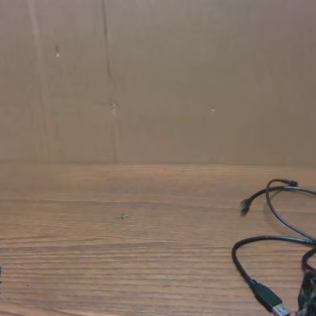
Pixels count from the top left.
the silver-tipped plug at 276,309 distance from fingertips	26.0 cm
